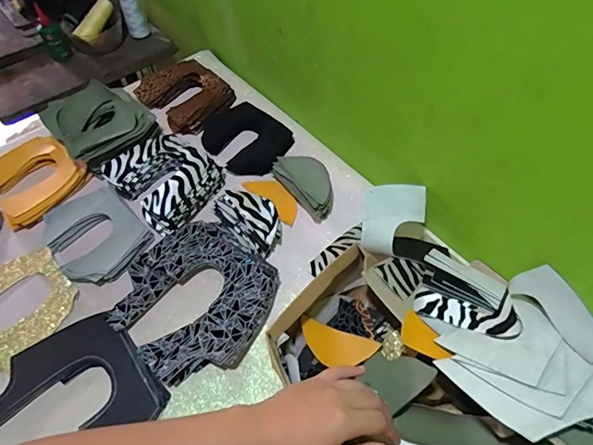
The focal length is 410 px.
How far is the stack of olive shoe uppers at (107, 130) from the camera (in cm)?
72.9
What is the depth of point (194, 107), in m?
0.792
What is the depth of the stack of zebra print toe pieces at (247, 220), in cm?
62.8
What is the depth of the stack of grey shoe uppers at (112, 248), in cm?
62.3
